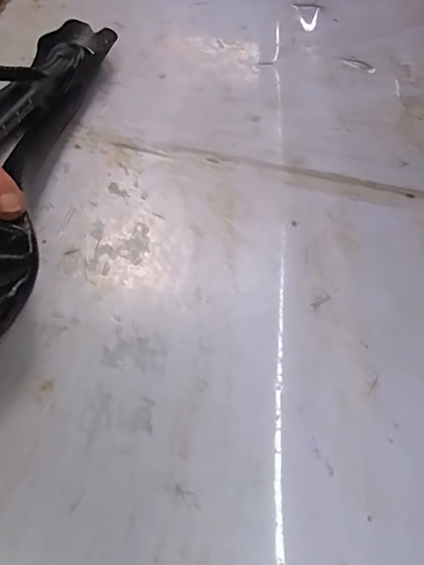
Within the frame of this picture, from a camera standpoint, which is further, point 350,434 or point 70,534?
point 350,434

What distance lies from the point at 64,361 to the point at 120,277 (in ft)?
0.156

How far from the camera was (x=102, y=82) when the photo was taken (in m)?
0.285

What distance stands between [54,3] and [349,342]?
325 mm

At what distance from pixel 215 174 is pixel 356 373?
0.130 m

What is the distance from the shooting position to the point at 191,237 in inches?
9.54

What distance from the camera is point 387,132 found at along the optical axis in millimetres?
300

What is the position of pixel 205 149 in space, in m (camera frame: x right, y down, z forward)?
(-0.005, -0.084, 0.273)

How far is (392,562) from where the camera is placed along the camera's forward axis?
0.193 meters

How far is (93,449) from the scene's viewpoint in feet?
0.623

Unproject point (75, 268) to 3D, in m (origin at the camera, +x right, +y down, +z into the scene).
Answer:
(-0.069, -0.008, 0.222)

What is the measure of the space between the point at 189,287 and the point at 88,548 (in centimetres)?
11.2

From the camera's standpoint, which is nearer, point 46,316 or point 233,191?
point 46,316

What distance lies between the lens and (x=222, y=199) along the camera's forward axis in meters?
0.257

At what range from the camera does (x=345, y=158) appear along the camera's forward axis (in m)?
0.285

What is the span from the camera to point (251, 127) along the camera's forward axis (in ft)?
0.933

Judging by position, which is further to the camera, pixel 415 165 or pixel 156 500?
pixel 415 165

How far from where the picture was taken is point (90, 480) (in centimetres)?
18.5

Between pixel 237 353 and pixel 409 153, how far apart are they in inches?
7.17

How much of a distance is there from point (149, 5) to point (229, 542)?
1.162ft

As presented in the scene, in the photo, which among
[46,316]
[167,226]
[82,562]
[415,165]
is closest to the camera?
[82,562]

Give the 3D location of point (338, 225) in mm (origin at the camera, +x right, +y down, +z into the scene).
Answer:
(71, -34, 261)

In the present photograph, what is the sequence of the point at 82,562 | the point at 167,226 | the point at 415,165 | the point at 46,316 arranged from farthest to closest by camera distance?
the point at 415,165
the point at 167,226
the point at 46,316
the point at 82,562
